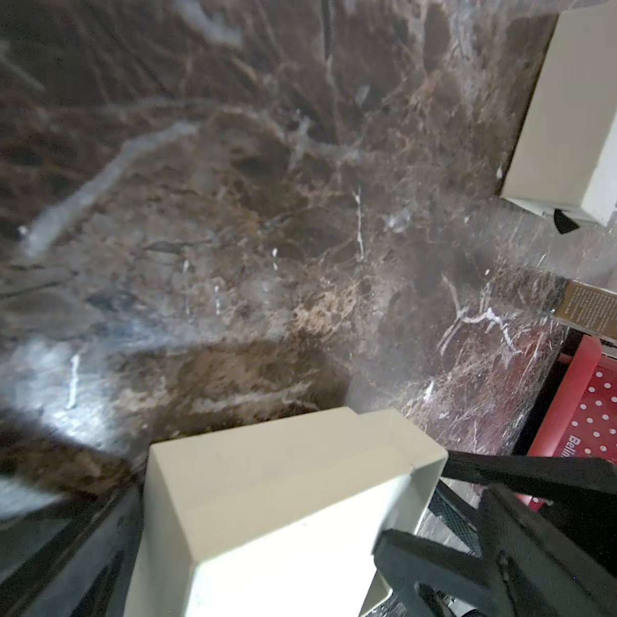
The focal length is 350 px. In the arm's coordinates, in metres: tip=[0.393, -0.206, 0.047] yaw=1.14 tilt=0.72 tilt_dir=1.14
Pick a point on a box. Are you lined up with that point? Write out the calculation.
Box: pixel (271, 507)
Spot straight below the gripper: (306, 504)
Offset right in the picture ≈ -0.010 m
Offset up in the picture ≈ 0.007 m
Picture right, in the arm's axes = (cos(yaw), sin(yaw)) = (cos(1.14), sin(1.14)) = (0.418, 0.909)
Picture up, in the arm's axes = (-sin(yaw), cos(yaw)) = (-0.909, 0.418)
Move = offset right × picture right + offset up × picture up = -0.010 × (0.418, 0.909) + 0.007 × (-0.909, 0.418) = (-0.011, -0.006) m
Target = tip + move = (0.393, -0.206) + (-0.011, -0.006) = (0.382, -0.212) m
Distance to move = √((-0.011)² + (-0.006)²) = 0.013 m
Lined up (within 0.02 m)? 0.013 < 0.02, so yes
